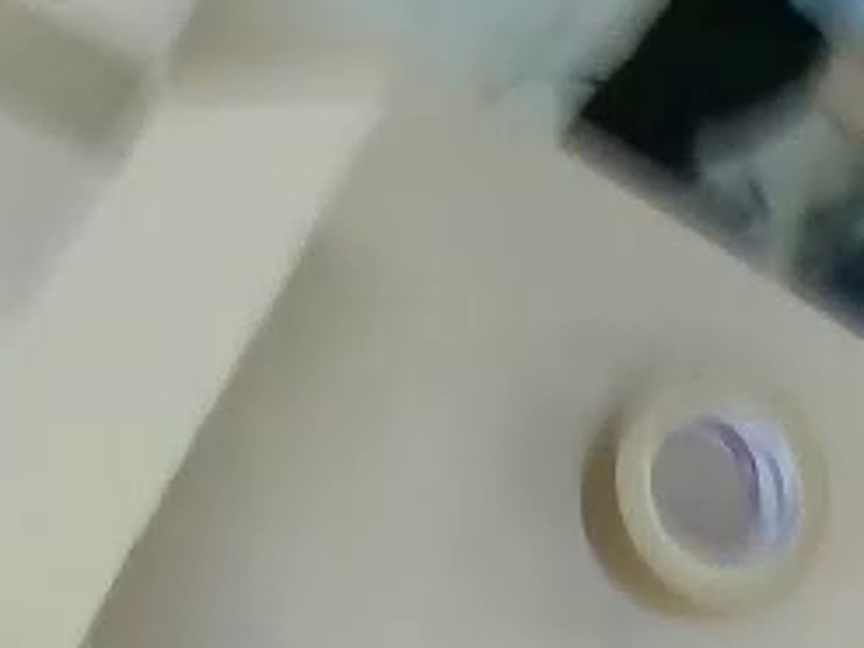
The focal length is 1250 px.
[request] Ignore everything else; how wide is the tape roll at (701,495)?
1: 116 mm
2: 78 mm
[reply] 1
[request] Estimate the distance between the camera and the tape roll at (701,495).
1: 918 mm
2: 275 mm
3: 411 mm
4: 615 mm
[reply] 4
